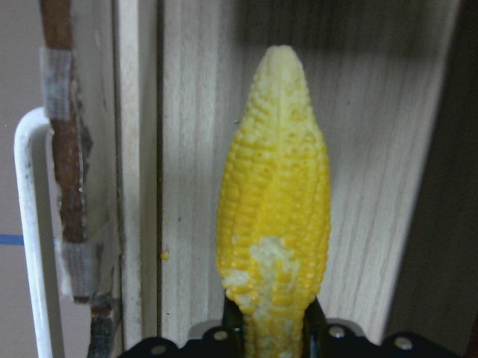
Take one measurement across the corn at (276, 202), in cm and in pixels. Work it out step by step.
Actual size ~ 4.0 cm
Endpoints: (219, 202), (329, 202)
Apparent size = 329 - 219 = 110 px
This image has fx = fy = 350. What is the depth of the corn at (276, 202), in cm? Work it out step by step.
Depth = focal length * actual size / apparent size = 350 * 4.0 / 110 = 12.7 cm
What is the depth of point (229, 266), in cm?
12.4
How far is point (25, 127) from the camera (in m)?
0.141
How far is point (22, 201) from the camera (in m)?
0.151
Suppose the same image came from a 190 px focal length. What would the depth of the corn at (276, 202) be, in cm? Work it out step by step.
Depth = focal length * actual size / apparent size = 190 * 4.0 / 110 = 6.9 cm
